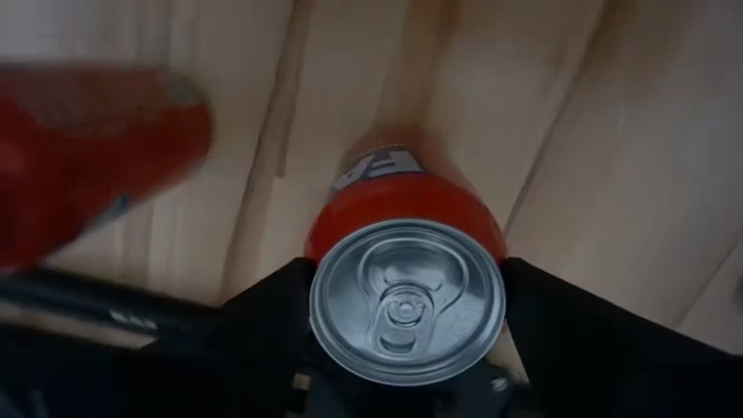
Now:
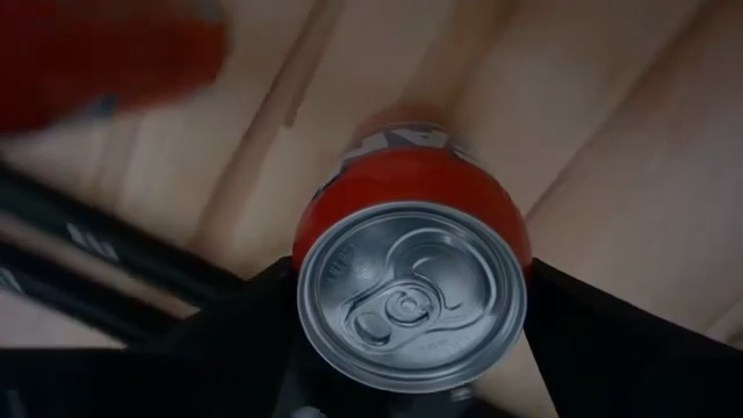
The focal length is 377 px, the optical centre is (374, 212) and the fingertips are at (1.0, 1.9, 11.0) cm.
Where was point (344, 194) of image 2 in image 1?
[329, 227]
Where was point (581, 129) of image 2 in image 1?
[542, 114]
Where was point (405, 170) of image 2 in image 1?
[378, 196]
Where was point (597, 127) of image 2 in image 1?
[558, 105]
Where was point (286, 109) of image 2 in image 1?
[275, 162]
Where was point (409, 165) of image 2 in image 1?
[381, 191]
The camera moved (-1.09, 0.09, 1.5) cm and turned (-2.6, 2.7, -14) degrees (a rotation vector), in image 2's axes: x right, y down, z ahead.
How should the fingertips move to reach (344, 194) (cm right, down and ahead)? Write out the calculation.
Match in image 1: (329, 227)
Lens distortion: small
With the camera's turn undone = (329, 227) rotated by (2.6, -2.7, 14) degrees = (311, 197)
Disparity in x = 311 − 344 = -33 px
Pixels from centre = 311 − 374 = -63 px
Depth = (focal length × move right − pixels from centre × move ahead) / disparity = (377 × (-1.09) − (-63) × 1.5) / (-33) = (-410.93 − (-94.5)) / (-33) = -316.43 / (-33) = 9.6 cm
Right of the camera = (x − centre x) × depth / focal length = (344 − 374) × 9.6 / 377 = -0.8 cm
Down from the camera = (y − centre y) × depth / focal length = (194 − 212) × 9.6 / 377 = -0.5 cm
Offset = (right, down, depth) − fingertips = (-0.8, -0.5, 9.6) − (1.0, 1.9, 11.0) = (-1.8, -2.4, -1.4) cm
Would the fingertips close on that exact spot? no
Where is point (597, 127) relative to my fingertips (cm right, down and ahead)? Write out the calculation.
Match in image 1: (558, 105)
Lens distortion: small
With the camera's turn undone = (558, 105) rotated by (2.6, -2.7, 14) degrees = (561, 134)
Disparity in x = 561 − 597 = -36 px
Pixels from centre = 561 − 374 = 187 px
Depth = (focal length × move right − pixels from centre × move ahead) / disparity = (377 × (-1.09) − 187 × 1.5) / (-36) = (-410.93 − 280.5) / (-36) = -691.43 / (-36) = 19.2 cm
Right of the camera ≈ 11.5 cm
Down from the camera ≈ -4.4 cm
Offset = (right, down, depth) − fingertips = (11.5, -4.4, 19.2) − (1.0, 1.9, 11.0) = (10.5, -6.3, 8.2) cm
Would the fingertips close on that exact spot? no
